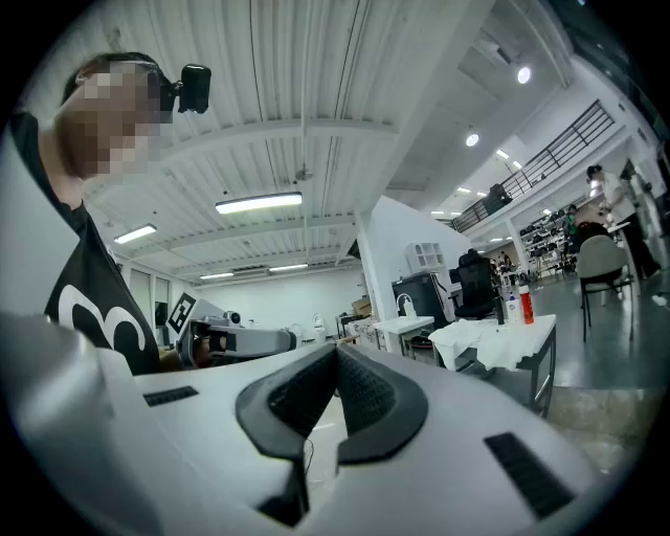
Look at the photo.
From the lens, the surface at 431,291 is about 79.8 inches away.
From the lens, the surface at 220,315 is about 7.8 inches away.
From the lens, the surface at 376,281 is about 98.1 inches away.
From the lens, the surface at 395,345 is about 86.7 inches away.
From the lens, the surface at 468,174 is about 188.1 inches away.
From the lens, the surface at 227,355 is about 5.7 inches away.
